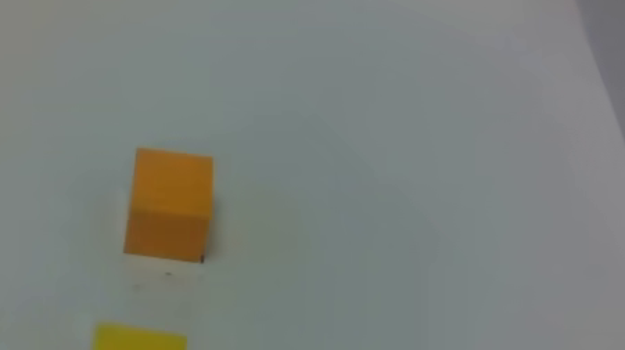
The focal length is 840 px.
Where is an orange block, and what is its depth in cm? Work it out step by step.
Position in the image: (171, 206)
Edge pixels: (164, 258), (177, 152)
Apparent size = √((177 − 164)² + (258 − 152)²) = 107 px
True size ≈ 5.6 cm
Depth = focal length × true size ÷ apparent size = 840 × 5.6 ÷ 107 = 44.0 cm
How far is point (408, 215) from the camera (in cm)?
50.4
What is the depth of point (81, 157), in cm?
48.0
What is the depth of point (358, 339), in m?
0.440
